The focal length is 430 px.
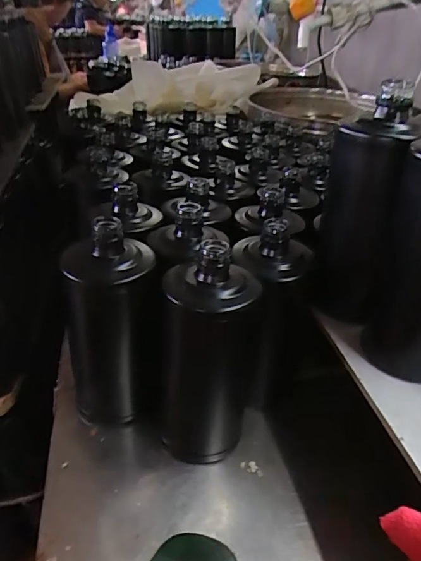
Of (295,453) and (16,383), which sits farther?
(16,383)

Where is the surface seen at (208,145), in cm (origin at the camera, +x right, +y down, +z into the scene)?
(-0.3, -20.4, 65.0)

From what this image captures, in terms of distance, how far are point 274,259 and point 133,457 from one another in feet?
0.723

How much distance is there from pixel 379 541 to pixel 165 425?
0.698 feet

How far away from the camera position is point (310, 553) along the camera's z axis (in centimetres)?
33.1

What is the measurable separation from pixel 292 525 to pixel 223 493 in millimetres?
60

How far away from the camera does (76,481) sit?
0.366 m

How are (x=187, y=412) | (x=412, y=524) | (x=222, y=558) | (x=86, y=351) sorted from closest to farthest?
(x=412, y=524) → (x=222, y=558) → (x=86, y=351) → (x=187, y=412)

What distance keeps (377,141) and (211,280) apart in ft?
0.547

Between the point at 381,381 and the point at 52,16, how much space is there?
2.460m

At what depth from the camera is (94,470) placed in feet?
1.237

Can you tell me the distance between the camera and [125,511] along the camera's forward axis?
346mm

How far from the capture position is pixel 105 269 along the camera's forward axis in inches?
13.86

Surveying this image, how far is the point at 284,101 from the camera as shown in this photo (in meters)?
1.001

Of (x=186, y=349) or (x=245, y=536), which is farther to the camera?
(x=186, y=349)

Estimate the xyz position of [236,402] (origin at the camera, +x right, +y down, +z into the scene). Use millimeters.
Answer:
(26, 124, 437)

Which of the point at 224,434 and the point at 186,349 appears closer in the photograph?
the point at 186,349

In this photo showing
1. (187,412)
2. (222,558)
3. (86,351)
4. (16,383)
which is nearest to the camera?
(222,558)

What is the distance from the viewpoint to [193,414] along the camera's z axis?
43.6 centimetres

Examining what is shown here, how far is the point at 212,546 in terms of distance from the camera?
1.063 ft

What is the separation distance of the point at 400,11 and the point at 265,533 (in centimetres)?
100.0

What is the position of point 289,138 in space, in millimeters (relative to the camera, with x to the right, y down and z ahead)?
(129, -230, 698)

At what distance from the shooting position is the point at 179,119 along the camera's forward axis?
2.729 ft
